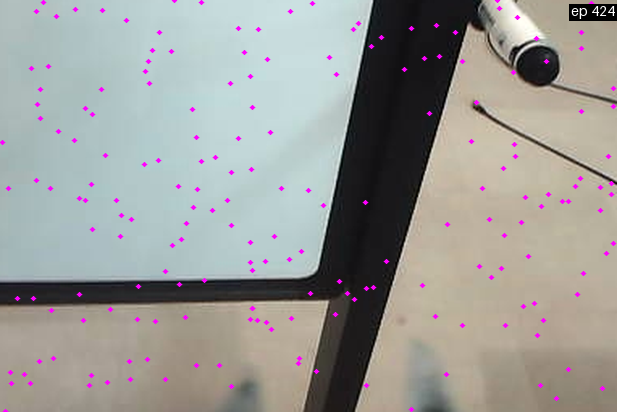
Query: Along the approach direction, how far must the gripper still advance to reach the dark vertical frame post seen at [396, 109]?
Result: 19.6 centimetres
